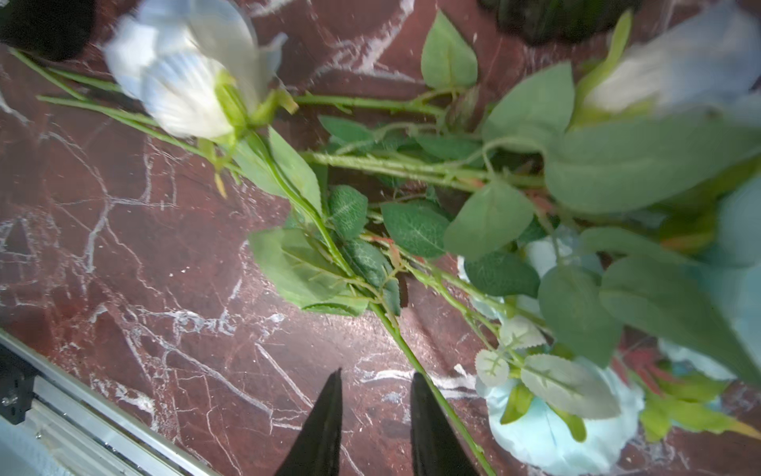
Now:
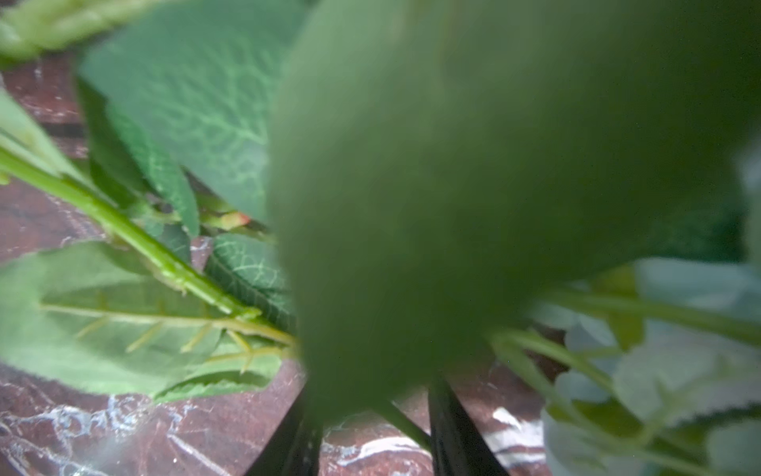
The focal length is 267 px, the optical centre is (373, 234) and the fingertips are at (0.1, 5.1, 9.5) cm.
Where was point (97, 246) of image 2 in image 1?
[301, 231]
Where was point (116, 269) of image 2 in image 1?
[306, 243]
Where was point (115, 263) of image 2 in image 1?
[306, 240]
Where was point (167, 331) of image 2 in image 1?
[324, 276]
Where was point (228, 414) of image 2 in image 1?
[302, 338]
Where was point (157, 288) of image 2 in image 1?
[319, 256]
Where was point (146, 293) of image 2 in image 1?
[315, 257]
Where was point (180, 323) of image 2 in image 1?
[329, 274]
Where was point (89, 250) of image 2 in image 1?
[299, 232]
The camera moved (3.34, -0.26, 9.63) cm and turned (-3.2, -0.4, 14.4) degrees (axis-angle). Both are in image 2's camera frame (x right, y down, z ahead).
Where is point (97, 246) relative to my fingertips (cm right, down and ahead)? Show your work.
Same point in image 1: (301, 231)
Lens distortion: small
With the camera's turn undone = (301, 231) rotated by (3.2, 0.4, -14.4) degrees = (303, 234)
Shift in x = 303 − 97 = 206 px
Pixels from centre = 303 − 373 = -70 px
Depth = (focal length × move right − pixels from centre × move ahead) ÷ shift = (267 × 3.34 − (-70) × 9.63) ÷ 206 = (891.78 − (-674.1)) ÷ 206 = 1565.88 ÷ 206 = 7.6 cm
Right of the camera = (x − centre x) × depth ÷ focal length = (97 − 373) × 7.6 ÷ 267 = -7.9 cm
Down from the camera = (y − centre y) × depth ÷ focal length = (246 − 234) × 7.6 ÷ 267 = 0.3 cm
From the fingertips = (right, down, depth) − fingertips = (-7.9, 0.3, 7.6) − (0.1, 5.1, 9.5) = (-8.0, -4.8, -1.9) cm
If I closed now, would that point be between the fingertips? no
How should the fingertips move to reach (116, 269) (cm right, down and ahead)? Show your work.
Same point in image 1: (306, 243)
Lens distortion: small
With the camera's turn undone = (306, 243) rotated by (3.2, 0.4, -14.4) degrees = (311, 244)
Shift in x = 311 − 116 = 195 px
Pixels from centre = 311 − 373 = -62 px
Depth = (focal length × move right − pixels from centre × move ahead) ÷ shift = (267 × 3.34 − (-62) × 9.63) ÷ 195 = (891.78 − (-597.06)) ÷ 195 = 1488.84 ÷ 195 = 7.6 cm
Right of the camera = (x − centre x) × depth ÷ focal length = (116 − 373) × 7.6 ÷ 267 = -7.3 cm
Down from the camera = (y − centre y) × depth ÷ focal length = (269 − 234) × 7.6 ÷ 267 = 1.0 cm
From the fingertips = (right, down, depth) − fingertips = (-7.3, 1.0, 7.6) − (0.1, 5.1, 9.5) = (-7.4, -4.1, -1.9) cm
If I closed now, would that point be between the fingertips? no
